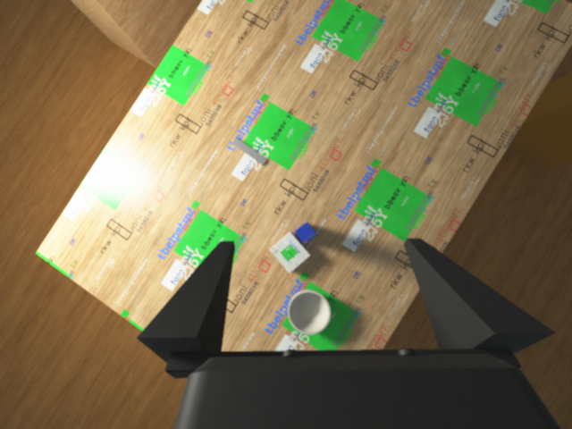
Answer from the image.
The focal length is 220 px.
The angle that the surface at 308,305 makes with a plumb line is 90°.
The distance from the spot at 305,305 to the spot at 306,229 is 0.20 metres.
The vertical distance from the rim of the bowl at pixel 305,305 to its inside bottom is 0.03 metres.
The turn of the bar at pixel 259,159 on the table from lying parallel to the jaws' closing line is 37°.
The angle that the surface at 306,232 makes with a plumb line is 90°.
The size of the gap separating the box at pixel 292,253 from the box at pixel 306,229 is 0.01 metres.
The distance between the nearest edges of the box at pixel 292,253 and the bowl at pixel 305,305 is 0.05 metres.
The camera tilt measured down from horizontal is 85°.
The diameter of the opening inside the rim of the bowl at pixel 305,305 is 0.09 metres.
